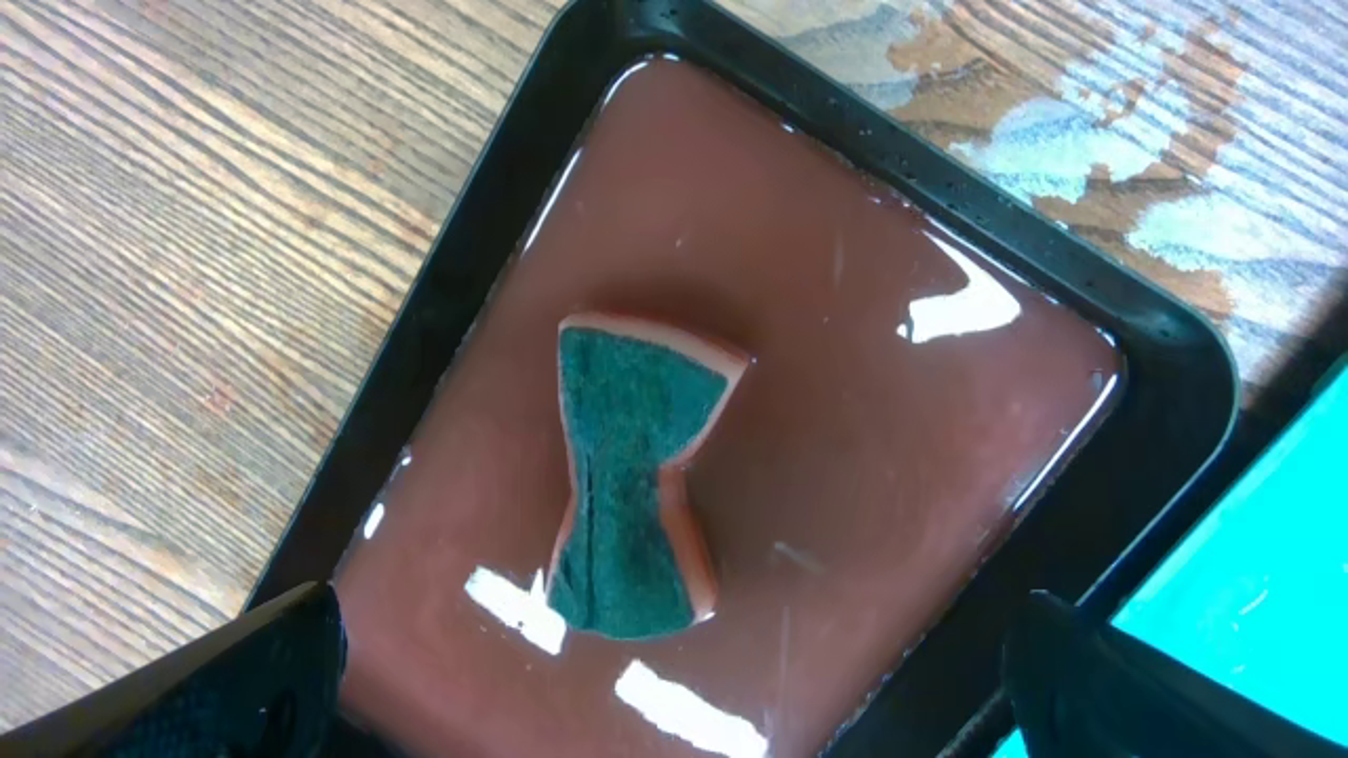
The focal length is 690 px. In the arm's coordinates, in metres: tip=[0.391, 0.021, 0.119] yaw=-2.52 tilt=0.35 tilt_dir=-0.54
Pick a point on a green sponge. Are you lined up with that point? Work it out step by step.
Green sponge: at (647, 377)
Going straight down, the gripper lands at: (730, 435)
Offset right in the picture ≈ -0.021 m
Offset up in the picture ≈ 0.022 m
Picture right, in the arm's axes = (cos(yaw), sin(yaw)) = (cos(-2.52), sin(-2.52)) = (-0.813, -0.582)
Picture up, in the arm's axes = (-sin(yaw), cos(yaw)) = (0.582, -0.813)
Move = offset right * picture right + offset up * picture up = -0.021 * (-0.813, -0.582) + 0.022 * (0.582, -0.813) = (0.030, -0.006) m
New position = tip + move = (0.391, 0.021) + (0.030, -0.006) = (0.421, 0.015) m
Distance to move = sqrt(0.030^2 + (-0.006)^2) = 0.031 m
Lined up (within 0.02 m)? 0.031 >= 0.02, so no
